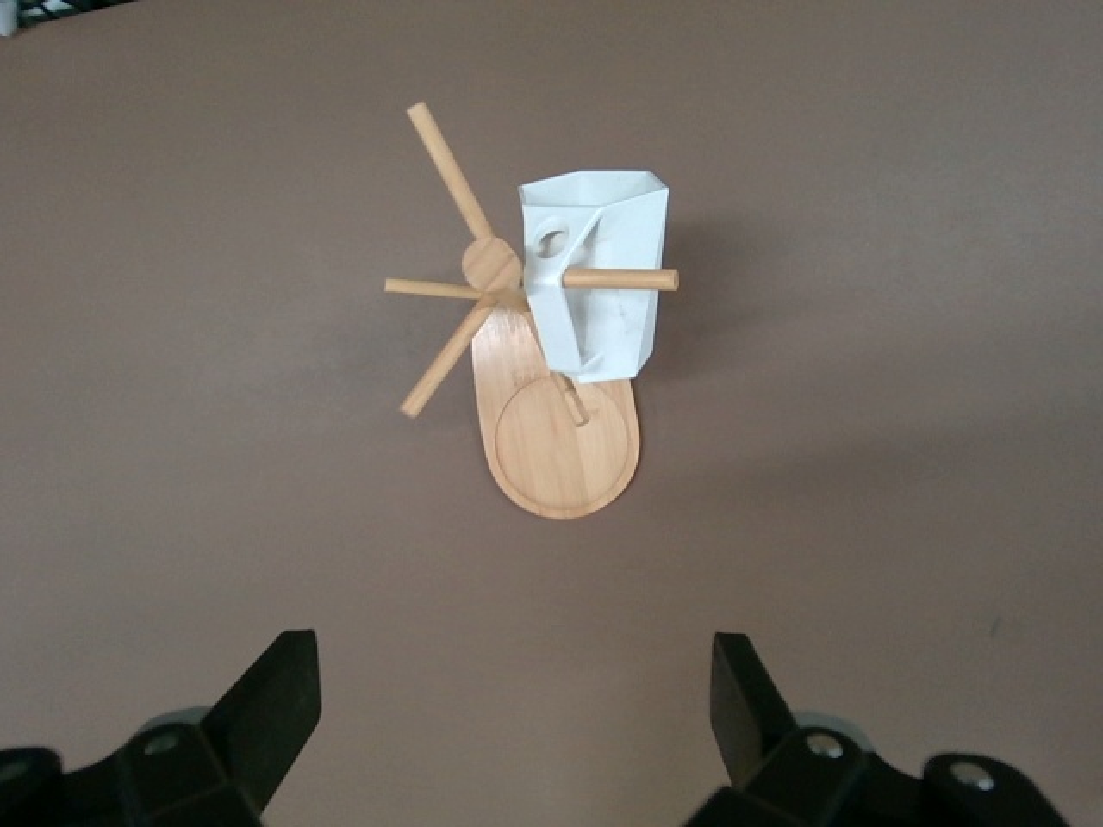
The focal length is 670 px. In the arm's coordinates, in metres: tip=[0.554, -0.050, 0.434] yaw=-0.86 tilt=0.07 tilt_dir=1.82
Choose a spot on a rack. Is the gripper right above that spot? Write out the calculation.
Rack: at (564, 453)
Spot straight below the gripper: (575, 462)
Error right in the picture ≈ -0.009 m
Error up in the picture ≈ 0.008 m
Picture right, in the arm's axes = (cos(yaw), sin(yaw)) = (cos(-0.86), sin(-0.86)) = (0.652, -0.758)
Picture up, in the arm's axes = (-sin(yaw), cos(yaw)) = (0.758, 0.652)
Move = error right * picture right + error up * picture up = -0.009 * (0.652, -0.758) + 0.008 * (0.758, 0.652) = (0.000, 0.012) m
Target = tip + move = (0.554, -0.050) + (0.000, 0.012) = (0.554, -0.038) m
Distance to move = sqrt(0.000^2 + 0.012^2) = 0.012 m
Lined up (within 0.02 m)? 0.012 < 0.02, so yes
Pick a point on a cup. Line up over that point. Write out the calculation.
Cup: at (617, 224)
Spot straight below the gripper: (575, 462)
Error right in the picture ≈ 0.033 m
Error up in the picture ≈ 0.146 m
Picture right, in the arm's axes = (cos(yaw), sin(yaw)) = (cos(-0.86), sin(-0.86)) = (0.652, -0.758)
Picture up, in the arm's axes = (-sin(yaw), cos(yaw)) = (0.758, 0.652)
Move = error right * picture right + error up * picture up = 0.033 * (0.652, -0.758) + 0.146 * (0.758, 0.652) = (0.132, 0.070) m
Target = tip + move = (0.554, -0.050) + (0.132, 0.070) = (0.686, 0.020) m
Distance to move = sqrt(0.132^2 + 0.070^2) = 0.149 m
Lined up to begin with (within 0.02 m)? 0.149 >= 0.02, so no
